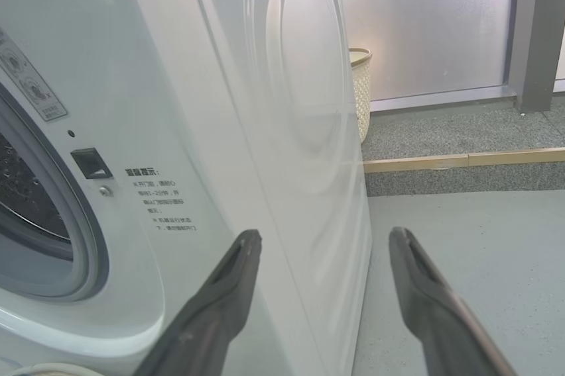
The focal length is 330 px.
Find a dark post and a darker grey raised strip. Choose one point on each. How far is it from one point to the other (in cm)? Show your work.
Dark post: at (532, 28), depth ≈ 85.7 cm
Darker grey raised strip: at (564, 114), depth ≈ 93.4 cm
Offset in the image plane ≈ 25.7 cm
Depth offset = 93.4 - 85.7 = 7.7 cm
Straight-line distance = sqrt(offset in the image plane^2 + depth offset^2) = sqrt(25.7^2 + 7.7^2) = 26.8 cm
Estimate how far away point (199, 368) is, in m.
0.07
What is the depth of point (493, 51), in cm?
102.5
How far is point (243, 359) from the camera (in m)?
0.30
